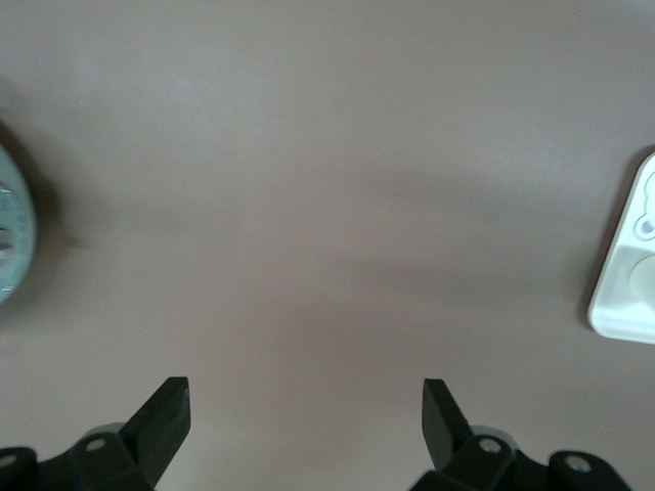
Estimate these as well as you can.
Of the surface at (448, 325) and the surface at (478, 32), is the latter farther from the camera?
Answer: nope
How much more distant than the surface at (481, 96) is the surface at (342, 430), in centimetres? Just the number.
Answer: 10.5
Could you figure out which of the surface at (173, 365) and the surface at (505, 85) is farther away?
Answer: surface at (173, 365)
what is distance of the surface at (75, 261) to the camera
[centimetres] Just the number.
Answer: 44.9
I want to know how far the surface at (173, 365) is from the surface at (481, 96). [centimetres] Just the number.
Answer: 46.7
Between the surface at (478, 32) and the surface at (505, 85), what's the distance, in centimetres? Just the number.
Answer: 5.9
